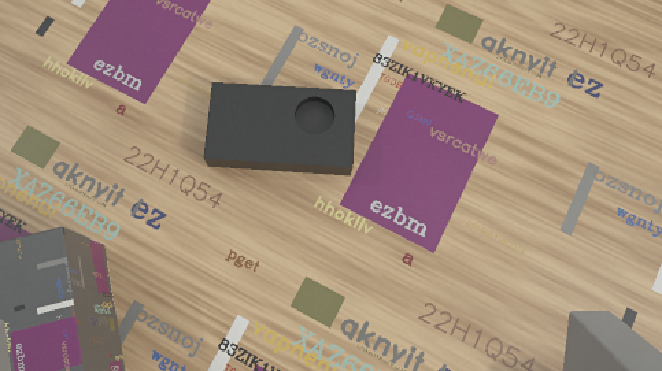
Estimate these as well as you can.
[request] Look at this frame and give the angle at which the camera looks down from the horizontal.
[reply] 77°
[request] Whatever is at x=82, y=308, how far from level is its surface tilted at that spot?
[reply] 90°
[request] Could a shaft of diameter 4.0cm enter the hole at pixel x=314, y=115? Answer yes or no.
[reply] no
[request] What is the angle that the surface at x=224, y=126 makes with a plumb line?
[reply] 90°
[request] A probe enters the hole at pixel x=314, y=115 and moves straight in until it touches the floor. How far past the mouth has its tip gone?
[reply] 0.7cm
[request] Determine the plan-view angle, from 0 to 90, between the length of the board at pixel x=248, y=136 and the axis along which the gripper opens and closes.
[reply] 5°
